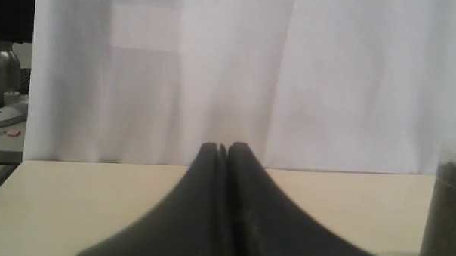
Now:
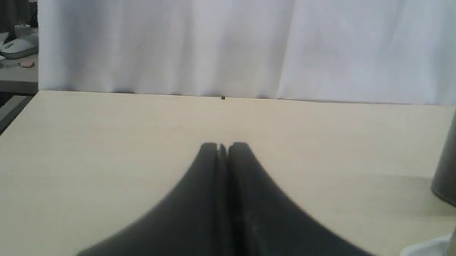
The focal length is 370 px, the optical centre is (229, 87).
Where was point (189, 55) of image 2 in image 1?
[176, 125]
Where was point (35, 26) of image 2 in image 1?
[24, 93]
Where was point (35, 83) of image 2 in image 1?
[20, 152]
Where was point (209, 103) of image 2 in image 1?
hidden
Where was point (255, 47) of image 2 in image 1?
[241, 117]
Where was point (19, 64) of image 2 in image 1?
[4, 133]
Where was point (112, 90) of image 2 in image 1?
[97, 160]
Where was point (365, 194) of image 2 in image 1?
out of view
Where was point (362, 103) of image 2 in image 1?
[347, 172]
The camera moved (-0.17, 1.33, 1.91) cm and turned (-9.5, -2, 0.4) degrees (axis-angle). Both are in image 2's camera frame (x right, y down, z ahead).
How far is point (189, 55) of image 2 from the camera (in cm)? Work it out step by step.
Match in image 1: (176, 125)
Lens distortion: small
Without the rotation = (176, 125) rotated by (9.5, 2, -0.4) degrees = (189, 64)
Disparity in y = 64 − 55 = 9 px, too small to triangulate
Estimated depth ≈ 67.4 cm
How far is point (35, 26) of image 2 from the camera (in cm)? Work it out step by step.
Match in image 1: (24, 93)
Lens distortion: small
Without the rotation = (24, 93) rotated by (9.5, 2, -0.4) degrees = (38, 33)
Disparity in y = 33 − 26 = 7 px, too small to triangulate
Estimated depth ≈ 96.7 cm
